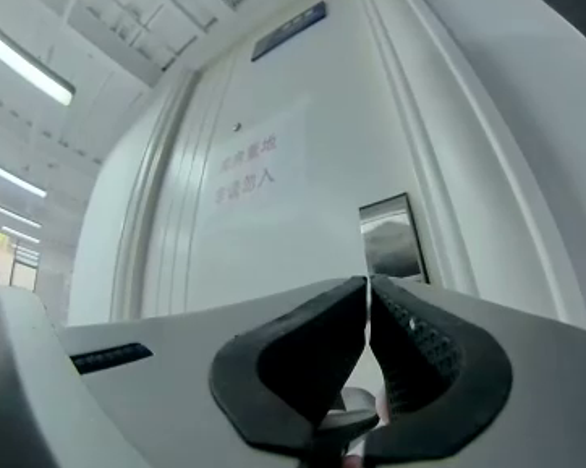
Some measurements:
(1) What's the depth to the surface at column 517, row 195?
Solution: Looks like 5.9 inches.
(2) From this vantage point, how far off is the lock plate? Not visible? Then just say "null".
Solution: Roughly 10.8 inches from the viewpoint.
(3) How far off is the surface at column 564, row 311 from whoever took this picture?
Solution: 4.7 inches from the camera.
